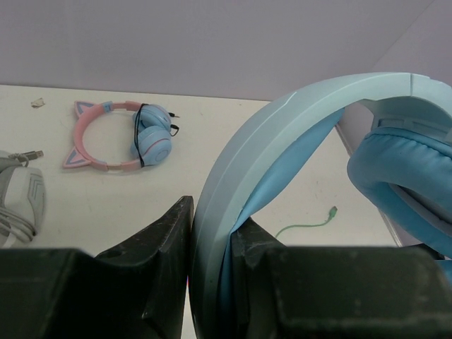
The move from the blue earcup at (154,116) to the padded earcup at (394,160) in camera left/right, up/down and forward/back is 0.24 meters to the right, 0.11 meters down and 0.45 meters back.
Which way the padded earcup at (394,160) moves to reach the headphones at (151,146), left or right in the image: left.
depth from camera, the padded earcup at (394,160) vs the headphones: closer
